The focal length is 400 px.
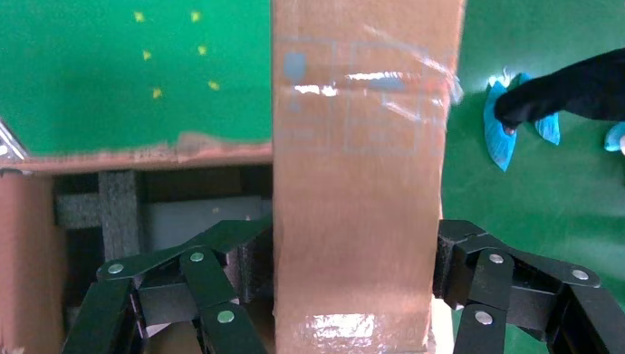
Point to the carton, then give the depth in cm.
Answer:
(16,267), 34.8 cm

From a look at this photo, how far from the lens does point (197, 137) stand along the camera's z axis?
56.5cm

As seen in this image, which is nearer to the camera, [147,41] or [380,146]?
[380,146]

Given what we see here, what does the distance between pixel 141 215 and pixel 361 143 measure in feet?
1.500

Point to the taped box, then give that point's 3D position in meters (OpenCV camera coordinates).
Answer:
[361, 149], at (0.015, -0.008, 0.116)

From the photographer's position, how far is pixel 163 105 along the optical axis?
55.8 centimetres

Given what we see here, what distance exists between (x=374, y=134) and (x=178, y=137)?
49.2 cm

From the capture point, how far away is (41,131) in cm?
52.3

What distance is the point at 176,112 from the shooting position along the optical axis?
0.562 m

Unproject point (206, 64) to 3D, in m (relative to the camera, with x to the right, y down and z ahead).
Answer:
(-0.152, -0.160, 0.571)

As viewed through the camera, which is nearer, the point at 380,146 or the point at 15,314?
the point at 380,146

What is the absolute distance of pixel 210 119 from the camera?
0.573 meters

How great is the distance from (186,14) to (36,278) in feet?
1.261

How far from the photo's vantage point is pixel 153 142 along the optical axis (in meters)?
0.555

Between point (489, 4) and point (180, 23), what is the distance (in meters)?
1.355

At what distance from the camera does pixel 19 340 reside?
13.28 inches

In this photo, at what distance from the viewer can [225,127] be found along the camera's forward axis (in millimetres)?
577

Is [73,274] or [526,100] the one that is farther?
[526,100]

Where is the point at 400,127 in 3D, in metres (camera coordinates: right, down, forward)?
(0.026, -0.015, 0.116)
